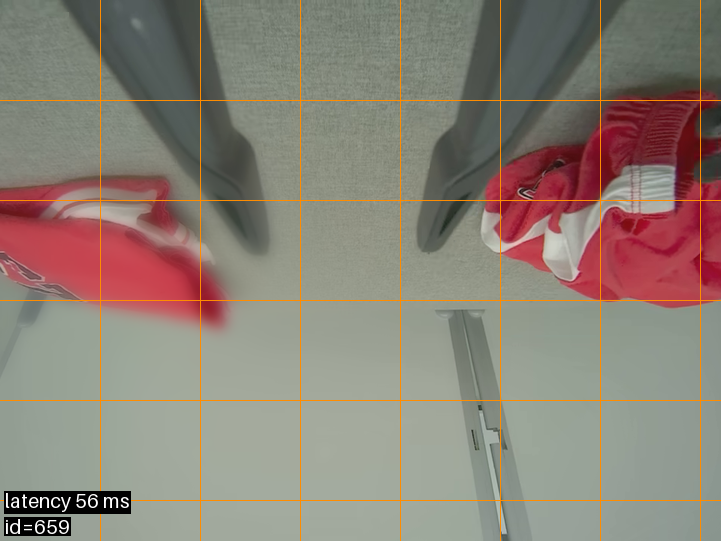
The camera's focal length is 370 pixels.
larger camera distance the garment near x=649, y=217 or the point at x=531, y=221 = point at x=531, y=221
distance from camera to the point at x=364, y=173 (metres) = 0.259
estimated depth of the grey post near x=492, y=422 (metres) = 0.706
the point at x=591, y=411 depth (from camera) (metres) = 0.717
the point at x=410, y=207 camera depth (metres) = 0.289
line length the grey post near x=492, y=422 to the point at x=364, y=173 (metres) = 0.624
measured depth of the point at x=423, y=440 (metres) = 0.690
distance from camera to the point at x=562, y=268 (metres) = 0.246
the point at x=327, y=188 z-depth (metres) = 0.271
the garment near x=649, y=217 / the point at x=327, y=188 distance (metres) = 0.193
